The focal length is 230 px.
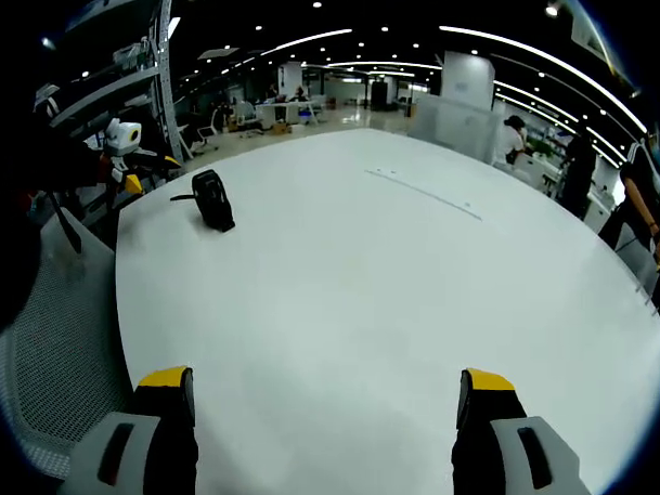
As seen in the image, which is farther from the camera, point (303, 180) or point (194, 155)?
point (194, 155)

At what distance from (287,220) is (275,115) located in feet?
15.159

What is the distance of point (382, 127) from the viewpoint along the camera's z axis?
378.7 cm

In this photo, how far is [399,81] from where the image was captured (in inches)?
179.04

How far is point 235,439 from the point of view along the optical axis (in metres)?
0.121

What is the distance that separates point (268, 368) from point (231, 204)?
0.304 metres

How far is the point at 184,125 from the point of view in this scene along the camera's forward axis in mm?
3229

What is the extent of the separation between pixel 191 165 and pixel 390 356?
377.7 cm

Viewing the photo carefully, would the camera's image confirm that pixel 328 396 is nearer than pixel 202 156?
Yes

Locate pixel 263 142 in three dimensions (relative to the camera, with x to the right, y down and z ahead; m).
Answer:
(-1.096, -1.770, 3.448)

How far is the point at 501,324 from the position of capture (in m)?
0.197

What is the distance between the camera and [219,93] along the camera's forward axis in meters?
3.958

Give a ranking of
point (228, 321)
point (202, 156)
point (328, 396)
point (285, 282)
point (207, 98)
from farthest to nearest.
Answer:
1. point (207, 98)
2. point (202, 156)
3. point (285, 282)
4. point (228, 321)
5. point (328, 396)

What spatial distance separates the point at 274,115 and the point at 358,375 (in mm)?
4809

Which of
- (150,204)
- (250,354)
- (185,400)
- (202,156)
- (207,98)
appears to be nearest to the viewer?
(185,400)

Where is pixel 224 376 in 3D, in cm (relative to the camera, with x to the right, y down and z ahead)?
(-9.2, 11.2, 16.3)

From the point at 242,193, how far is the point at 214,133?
440.7 cm

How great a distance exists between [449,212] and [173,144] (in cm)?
131.9

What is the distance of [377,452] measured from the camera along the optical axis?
0.387 feet

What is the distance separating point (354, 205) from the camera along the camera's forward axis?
14.60 inches

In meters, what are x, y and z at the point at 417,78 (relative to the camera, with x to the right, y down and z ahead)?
(2.120, -4.127, 4.150)

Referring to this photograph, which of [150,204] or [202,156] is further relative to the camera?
[202,156]

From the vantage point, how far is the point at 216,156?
305.9 cm
